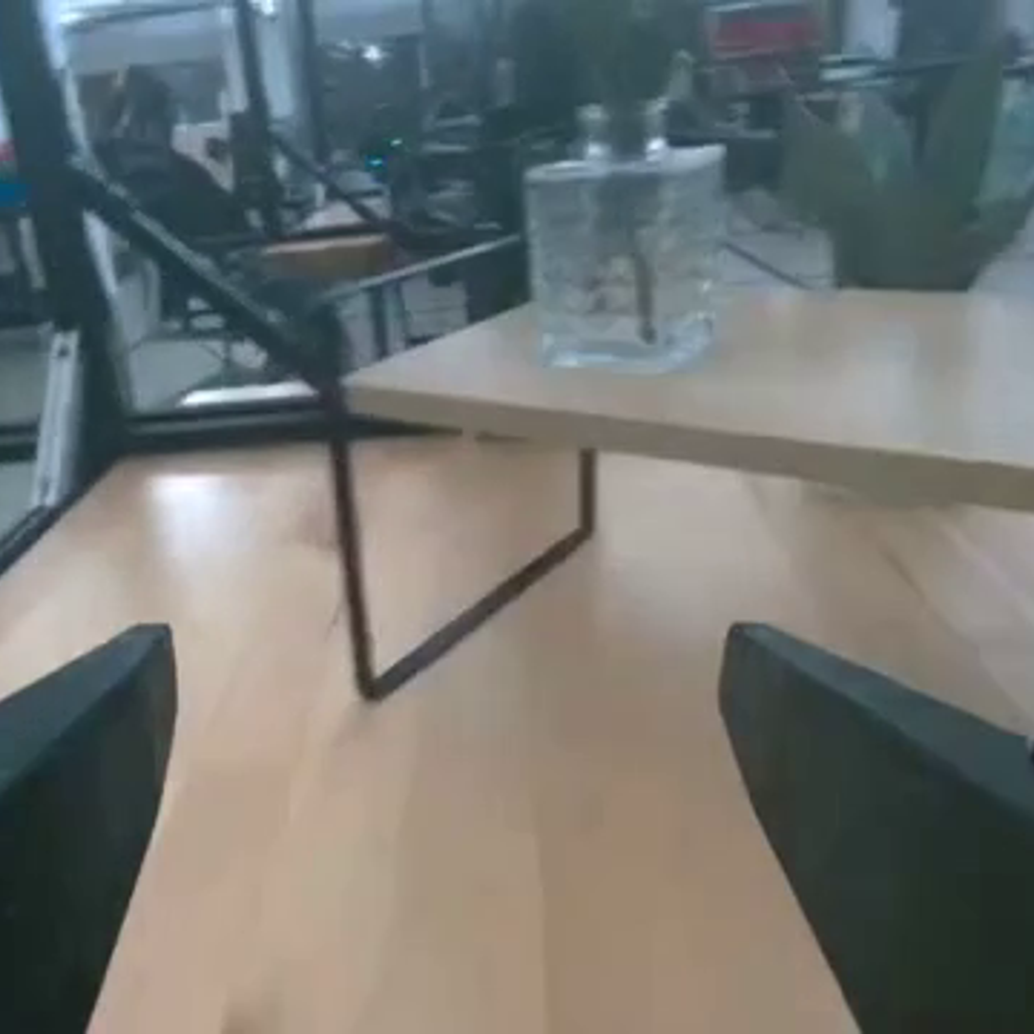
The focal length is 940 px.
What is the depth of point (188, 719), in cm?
42.1
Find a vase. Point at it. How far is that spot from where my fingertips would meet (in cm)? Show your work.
Where the fingertips would meet: at (471, 675), depth ≈ 10.9 cm
Vase: at (627, 211), depth ≈ 31.5 cm
Forward = object depth − fingertip depth = 31.5 − 10.9 = 20.6 cm
Right of the fingertips ≈ 7.3 cm
Down from the fingertips ≈ -12.1 cm
Total distance = √(forward² + right² + down²) = √(20.6² + 7.3² + (-12.1)²) = 25.0 cm
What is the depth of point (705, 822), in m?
0.33
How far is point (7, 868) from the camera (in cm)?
7.1
